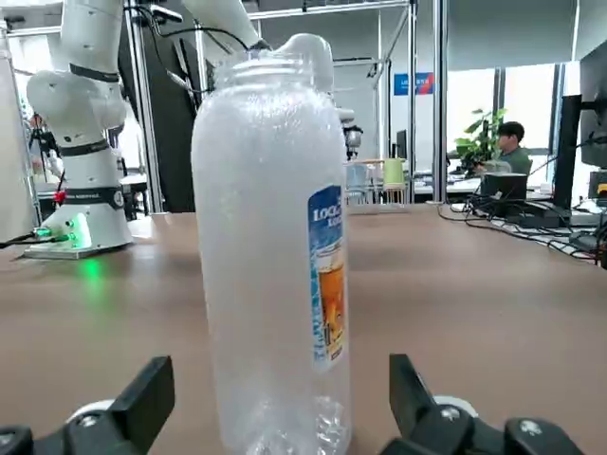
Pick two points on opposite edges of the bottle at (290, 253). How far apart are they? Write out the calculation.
Physical size ≈ 8.2 cm
Edge pixels: (201, 255), (345, 252)
Apparent size = √((345 − 201)² + (255 − 252)²) = 144 px
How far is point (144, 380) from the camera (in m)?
0.119
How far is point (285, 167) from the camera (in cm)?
18.2
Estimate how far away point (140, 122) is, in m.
1.504
